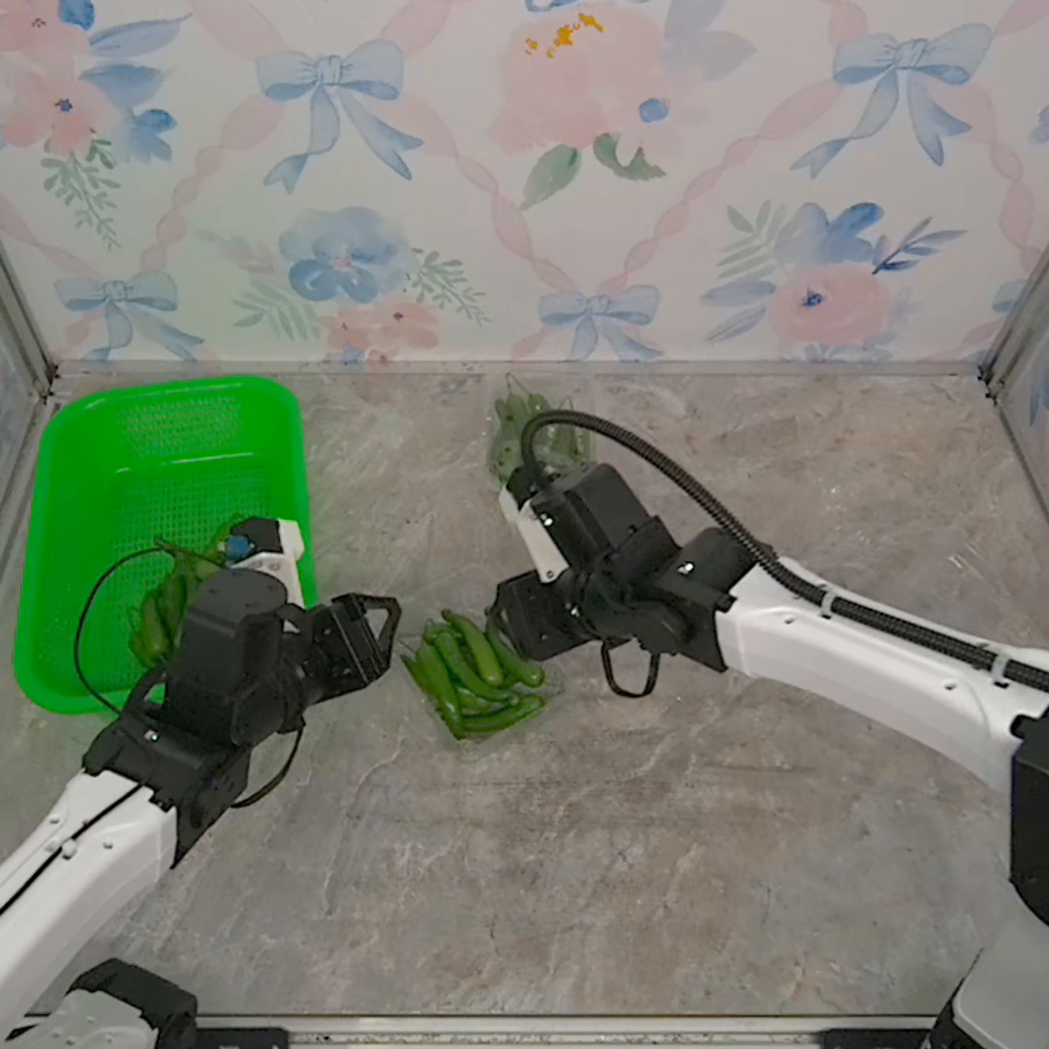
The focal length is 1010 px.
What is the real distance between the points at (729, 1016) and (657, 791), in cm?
18.4
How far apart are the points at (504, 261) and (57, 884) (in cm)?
81.9
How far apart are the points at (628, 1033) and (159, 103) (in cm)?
94.0
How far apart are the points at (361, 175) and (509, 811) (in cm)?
65.2
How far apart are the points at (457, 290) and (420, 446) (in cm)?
19.1
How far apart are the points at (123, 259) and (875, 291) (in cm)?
87.6
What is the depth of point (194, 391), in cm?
109.1
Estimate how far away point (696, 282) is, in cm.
117.4
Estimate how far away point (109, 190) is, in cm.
107.4
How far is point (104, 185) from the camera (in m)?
1.07
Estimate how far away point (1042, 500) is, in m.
1.17
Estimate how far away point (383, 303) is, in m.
1.19
